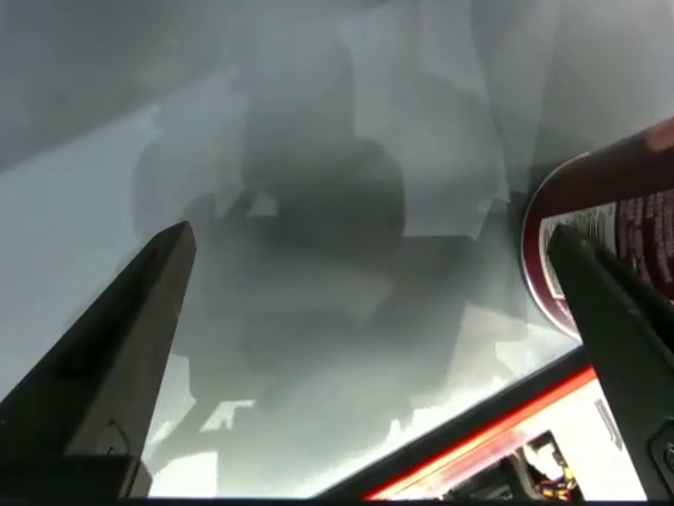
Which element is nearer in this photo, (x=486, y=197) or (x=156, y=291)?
(x=156, y=291)

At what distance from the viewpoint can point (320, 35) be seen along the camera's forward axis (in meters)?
0.163

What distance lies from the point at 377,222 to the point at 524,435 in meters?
0.089

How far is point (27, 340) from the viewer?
14.8 centimetres

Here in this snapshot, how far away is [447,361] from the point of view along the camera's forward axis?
155 mm

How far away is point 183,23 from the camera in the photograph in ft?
0.528

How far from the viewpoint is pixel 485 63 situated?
166mm

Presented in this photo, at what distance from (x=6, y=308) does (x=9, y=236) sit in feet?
0.077

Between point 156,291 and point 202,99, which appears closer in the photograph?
point 156,291

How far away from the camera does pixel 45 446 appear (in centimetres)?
6.6

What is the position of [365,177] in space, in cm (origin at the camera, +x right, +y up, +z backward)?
(1.0, 2.6, -16.0)

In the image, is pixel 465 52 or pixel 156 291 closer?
pixel 156 291

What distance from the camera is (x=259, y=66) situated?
0.161 metres

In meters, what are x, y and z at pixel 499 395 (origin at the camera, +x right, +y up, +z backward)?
(0.055, -0.049, -0.156)

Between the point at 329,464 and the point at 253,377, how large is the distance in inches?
1.49

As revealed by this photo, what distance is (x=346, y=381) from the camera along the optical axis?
15.2 cm

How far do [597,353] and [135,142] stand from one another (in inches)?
5.93

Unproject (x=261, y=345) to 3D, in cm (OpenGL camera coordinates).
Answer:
(-2.5, -3.1, -15.2)

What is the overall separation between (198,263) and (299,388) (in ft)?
0.175

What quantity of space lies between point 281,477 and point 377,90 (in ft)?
0.441

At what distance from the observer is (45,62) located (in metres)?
0.157
